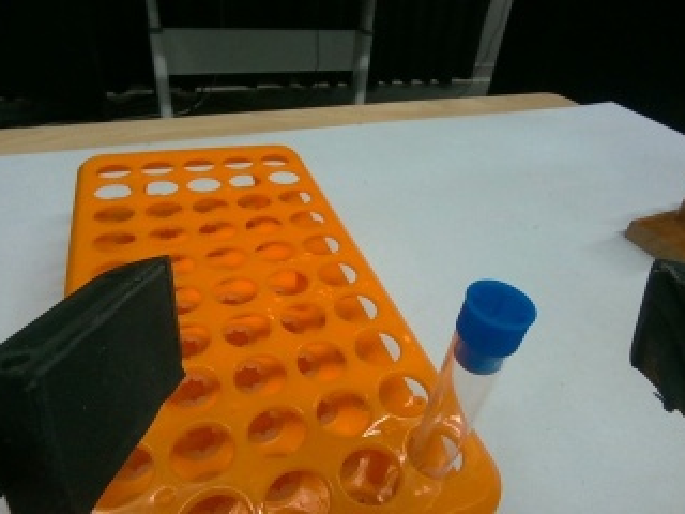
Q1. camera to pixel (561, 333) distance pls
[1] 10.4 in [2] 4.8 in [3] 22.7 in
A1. 1

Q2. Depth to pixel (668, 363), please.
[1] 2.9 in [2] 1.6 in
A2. 1

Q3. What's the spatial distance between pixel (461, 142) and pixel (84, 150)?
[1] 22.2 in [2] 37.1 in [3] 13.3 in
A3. 3

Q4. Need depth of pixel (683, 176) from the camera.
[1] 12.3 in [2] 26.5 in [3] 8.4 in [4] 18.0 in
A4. 4

